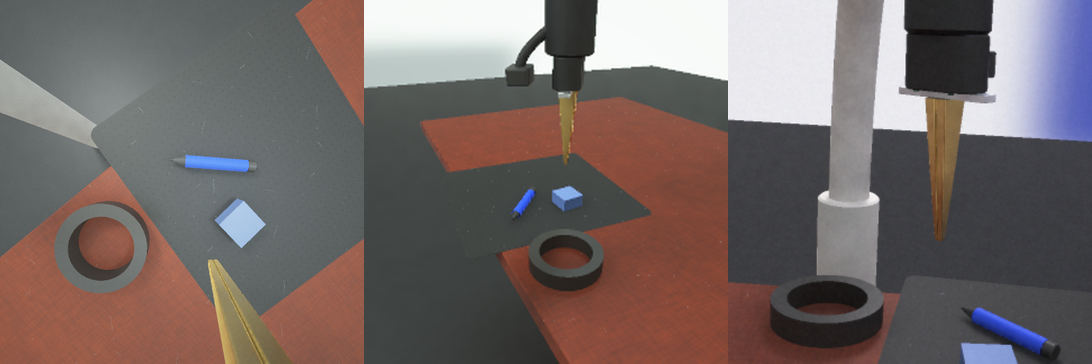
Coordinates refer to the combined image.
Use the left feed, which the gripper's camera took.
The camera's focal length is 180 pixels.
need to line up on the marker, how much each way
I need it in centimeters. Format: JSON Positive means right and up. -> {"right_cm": 2.3, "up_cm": 7.8}
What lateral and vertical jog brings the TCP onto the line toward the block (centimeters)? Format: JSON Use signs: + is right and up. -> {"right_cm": 5.1, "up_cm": 0.6}
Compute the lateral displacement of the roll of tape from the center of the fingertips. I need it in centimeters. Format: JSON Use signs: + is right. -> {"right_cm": -14.2}
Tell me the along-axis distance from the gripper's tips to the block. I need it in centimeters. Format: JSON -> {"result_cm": 8.6}
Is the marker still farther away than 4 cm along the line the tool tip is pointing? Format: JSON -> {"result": true}
